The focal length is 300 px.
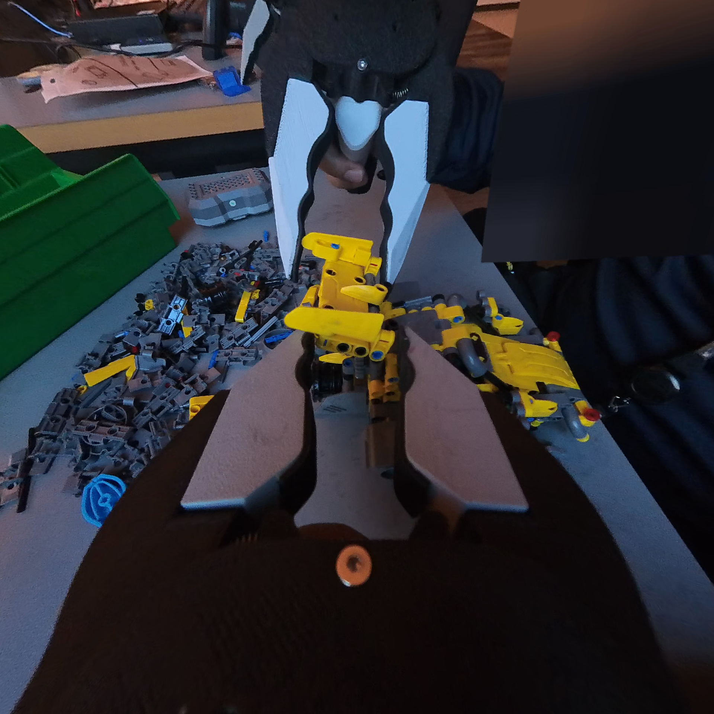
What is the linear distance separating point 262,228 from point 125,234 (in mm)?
144

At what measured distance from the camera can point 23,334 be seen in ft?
0.869

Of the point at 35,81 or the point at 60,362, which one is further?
the point at 35,81

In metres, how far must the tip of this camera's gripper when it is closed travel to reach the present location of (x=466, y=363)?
0.061

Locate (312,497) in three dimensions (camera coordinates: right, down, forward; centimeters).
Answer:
(-3.0, 9.4, 20.2)

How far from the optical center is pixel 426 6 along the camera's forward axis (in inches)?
5.99

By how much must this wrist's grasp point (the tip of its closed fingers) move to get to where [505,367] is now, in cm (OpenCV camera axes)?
(9.4, 2.2, 3.7)

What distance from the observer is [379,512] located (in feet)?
0.635

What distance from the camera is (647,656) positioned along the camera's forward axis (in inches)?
1.72

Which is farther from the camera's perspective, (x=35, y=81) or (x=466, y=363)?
(x=35, y=81)

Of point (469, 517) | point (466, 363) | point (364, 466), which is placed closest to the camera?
point (469, 517)

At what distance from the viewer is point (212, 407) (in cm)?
8.6

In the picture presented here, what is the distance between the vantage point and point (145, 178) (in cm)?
29.9

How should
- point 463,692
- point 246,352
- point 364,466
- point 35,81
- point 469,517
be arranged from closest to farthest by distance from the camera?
1. point 463,692
2. point 469,517
3. point 364,466
4. point 246,352
5. point 35,81

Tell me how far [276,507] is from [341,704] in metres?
0.036

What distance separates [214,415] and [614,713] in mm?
90

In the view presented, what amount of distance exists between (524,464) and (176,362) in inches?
10.85

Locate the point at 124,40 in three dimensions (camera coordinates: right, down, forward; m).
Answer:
(-0.486, -0.662, 0.626)

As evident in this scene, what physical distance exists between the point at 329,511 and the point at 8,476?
0.229 m

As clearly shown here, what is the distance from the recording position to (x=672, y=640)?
15.4cm

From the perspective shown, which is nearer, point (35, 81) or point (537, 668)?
point (537, 668)

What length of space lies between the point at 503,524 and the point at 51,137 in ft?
2.105

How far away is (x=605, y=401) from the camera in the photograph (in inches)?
10.70

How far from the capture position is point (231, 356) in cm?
26.0

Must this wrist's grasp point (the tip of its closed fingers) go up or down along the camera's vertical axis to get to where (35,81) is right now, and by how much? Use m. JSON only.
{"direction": "up", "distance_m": 0.426}

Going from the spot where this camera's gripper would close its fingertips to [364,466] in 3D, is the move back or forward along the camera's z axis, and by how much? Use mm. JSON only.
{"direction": "forward", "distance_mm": 59}

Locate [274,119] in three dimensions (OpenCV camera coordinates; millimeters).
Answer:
(-44, -126, 158)
